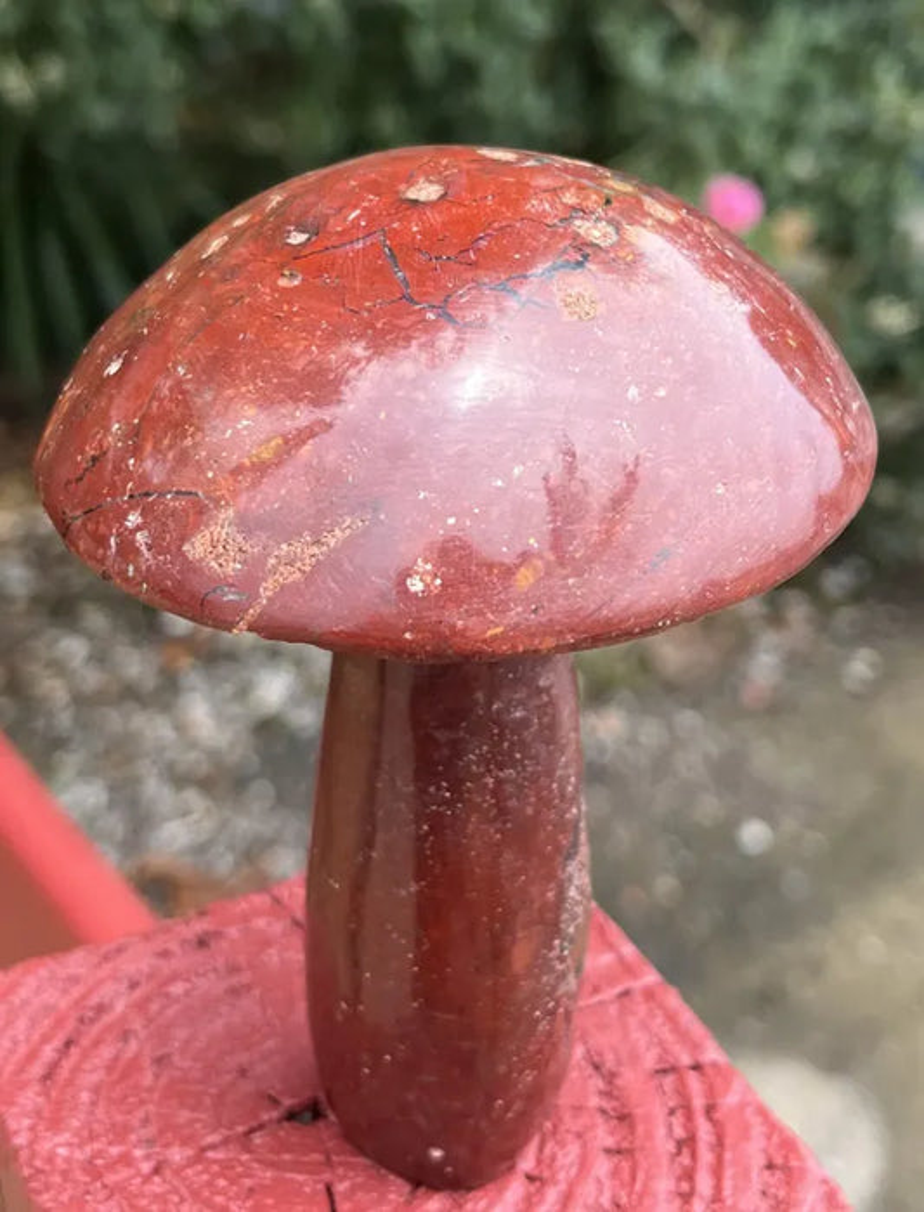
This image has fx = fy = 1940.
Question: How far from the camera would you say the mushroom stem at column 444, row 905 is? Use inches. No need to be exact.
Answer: 9 inches

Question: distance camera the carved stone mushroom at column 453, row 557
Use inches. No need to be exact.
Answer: 7 inches

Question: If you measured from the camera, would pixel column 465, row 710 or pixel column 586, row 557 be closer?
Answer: Pixel column 586, row 557

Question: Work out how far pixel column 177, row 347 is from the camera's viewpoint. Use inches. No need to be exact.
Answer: 8 inches

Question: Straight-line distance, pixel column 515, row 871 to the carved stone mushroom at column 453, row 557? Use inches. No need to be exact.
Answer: 2 inches

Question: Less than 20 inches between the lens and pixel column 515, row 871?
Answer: Yes

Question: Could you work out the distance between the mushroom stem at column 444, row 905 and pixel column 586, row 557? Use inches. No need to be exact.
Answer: 2 inches

